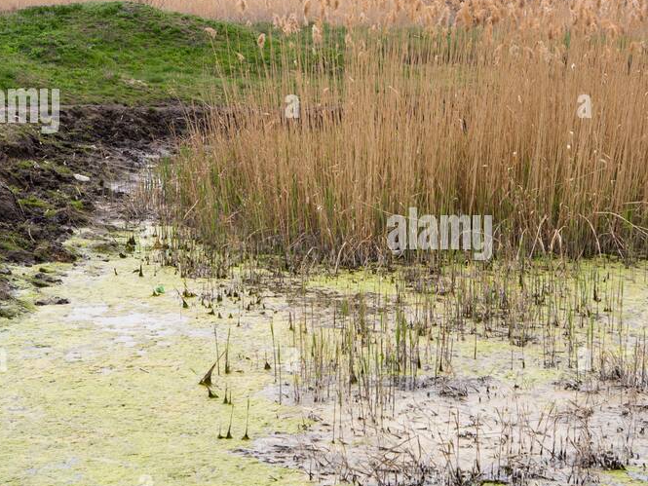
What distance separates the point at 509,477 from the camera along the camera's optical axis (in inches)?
173

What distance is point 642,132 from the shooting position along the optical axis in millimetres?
8172

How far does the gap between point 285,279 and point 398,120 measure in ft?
4.70

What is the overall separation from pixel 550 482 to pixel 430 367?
145cm

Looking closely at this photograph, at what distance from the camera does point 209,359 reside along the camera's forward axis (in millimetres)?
5925

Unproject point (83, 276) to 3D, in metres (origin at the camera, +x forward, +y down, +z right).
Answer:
(7.73, 0.22, -1.59)

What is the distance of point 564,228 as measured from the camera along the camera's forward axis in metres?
7.89

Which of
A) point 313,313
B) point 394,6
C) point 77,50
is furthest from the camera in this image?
point 77,50

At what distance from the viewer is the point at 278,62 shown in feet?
52.0

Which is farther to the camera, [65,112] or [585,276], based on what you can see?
[65,112]

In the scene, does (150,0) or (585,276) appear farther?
(150,0)

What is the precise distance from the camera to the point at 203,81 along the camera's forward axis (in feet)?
52.3

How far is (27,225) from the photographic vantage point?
8544 millimetres

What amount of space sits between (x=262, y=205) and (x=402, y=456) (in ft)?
12.8

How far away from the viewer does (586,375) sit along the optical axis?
5569mm

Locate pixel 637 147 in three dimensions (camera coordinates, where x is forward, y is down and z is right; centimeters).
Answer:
(805, -69, 226)

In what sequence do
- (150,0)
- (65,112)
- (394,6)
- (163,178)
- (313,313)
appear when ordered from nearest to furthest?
1. (313,313)
2. (394,6)
3. (163,178)
4. (65,112)
5. (150,0)

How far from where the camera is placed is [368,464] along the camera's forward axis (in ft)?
15.0

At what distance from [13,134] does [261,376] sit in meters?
5.99

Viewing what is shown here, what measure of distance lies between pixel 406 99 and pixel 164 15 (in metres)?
11.0

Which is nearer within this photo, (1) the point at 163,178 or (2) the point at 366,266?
(2) the point at 366,266

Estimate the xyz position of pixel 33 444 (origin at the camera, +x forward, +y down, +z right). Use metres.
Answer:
(4.85, 0.84, -1.20)

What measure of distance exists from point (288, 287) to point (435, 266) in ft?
3.33
